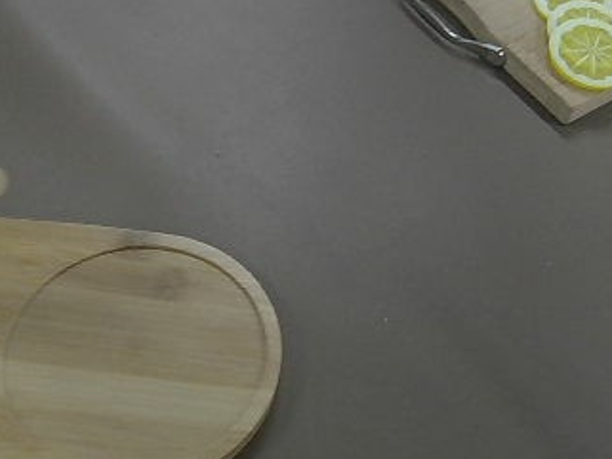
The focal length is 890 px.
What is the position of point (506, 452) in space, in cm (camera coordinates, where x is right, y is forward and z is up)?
(9.7, 42.1, -10.8)

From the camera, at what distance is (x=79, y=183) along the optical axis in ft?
1.627

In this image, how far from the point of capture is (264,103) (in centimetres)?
54.2

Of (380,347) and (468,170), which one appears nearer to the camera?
(380,347)

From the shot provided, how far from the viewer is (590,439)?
1.405 ft

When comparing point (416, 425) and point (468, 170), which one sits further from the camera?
point (468, 170)

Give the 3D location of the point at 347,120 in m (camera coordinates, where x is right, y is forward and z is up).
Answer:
(0.026, 0.539, 0.066)

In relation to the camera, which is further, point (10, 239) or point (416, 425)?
point (10, 239)

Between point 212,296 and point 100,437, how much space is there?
0.288 ft

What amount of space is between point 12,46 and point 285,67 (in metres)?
0.162

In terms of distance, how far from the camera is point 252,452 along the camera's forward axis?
413 millimetres

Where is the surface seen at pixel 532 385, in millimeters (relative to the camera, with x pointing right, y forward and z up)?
(116, 443, -80)

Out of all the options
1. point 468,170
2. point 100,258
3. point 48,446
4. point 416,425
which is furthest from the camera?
point 468,170

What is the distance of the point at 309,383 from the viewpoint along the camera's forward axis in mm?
435

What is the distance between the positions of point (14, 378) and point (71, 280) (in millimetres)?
56

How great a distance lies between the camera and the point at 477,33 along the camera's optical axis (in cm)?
58.6

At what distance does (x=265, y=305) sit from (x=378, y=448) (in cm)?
9.1

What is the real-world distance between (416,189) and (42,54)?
0.239 metres

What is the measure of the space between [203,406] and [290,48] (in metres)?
0.254

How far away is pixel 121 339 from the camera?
434 millimetres

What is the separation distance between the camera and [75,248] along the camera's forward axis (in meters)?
0.463

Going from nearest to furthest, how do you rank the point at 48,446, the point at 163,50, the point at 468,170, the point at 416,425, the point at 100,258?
1. the point at 48,446
2. the point at 416,425
3. the point at 100,258
4. the point at 468,170
5. the point at 163,50

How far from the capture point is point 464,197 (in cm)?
51.1
